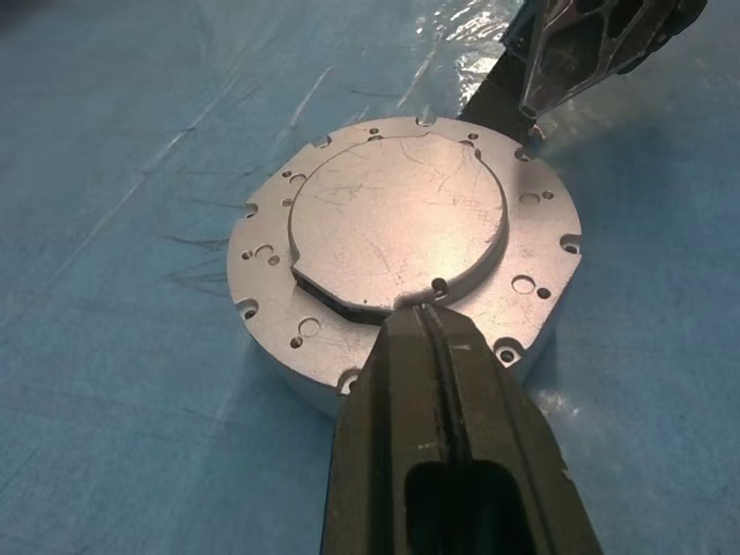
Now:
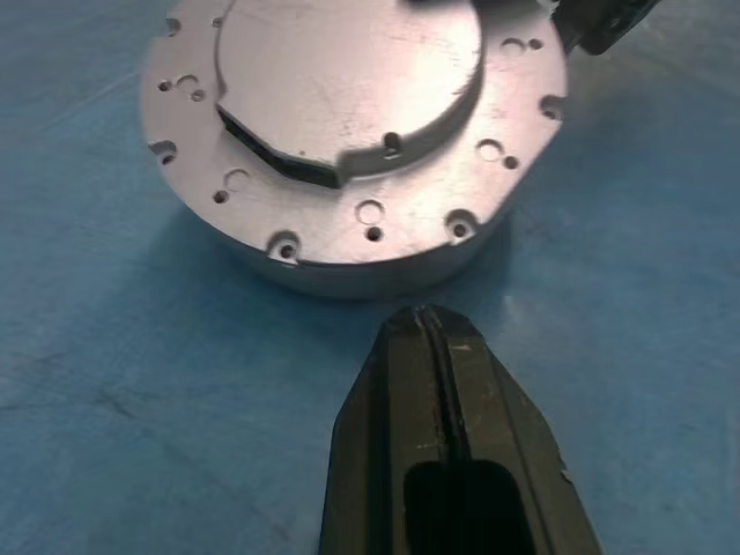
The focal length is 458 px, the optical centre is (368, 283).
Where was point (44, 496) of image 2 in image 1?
out of view
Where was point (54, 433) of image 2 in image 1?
out of view
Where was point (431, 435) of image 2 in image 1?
on the gripper
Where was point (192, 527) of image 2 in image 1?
out of view
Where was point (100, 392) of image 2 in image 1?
out of view
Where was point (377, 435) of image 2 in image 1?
on the gripper
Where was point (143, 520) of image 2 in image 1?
out of view
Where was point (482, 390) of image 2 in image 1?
on the gripper
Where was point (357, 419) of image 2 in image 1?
on the gripper
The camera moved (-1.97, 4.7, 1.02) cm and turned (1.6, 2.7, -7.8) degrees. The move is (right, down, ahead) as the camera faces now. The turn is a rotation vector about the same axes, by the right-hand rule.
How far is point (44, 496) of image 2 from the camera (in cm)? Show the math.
Same point in image 1: out of view, so can't triangulate
Estimated depth ~ 8.4 cm
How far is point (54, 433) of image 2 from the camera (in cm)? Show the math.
Same point in image 1: out of view, so can't triangulate
Estimated depth ~ 9.2 cm
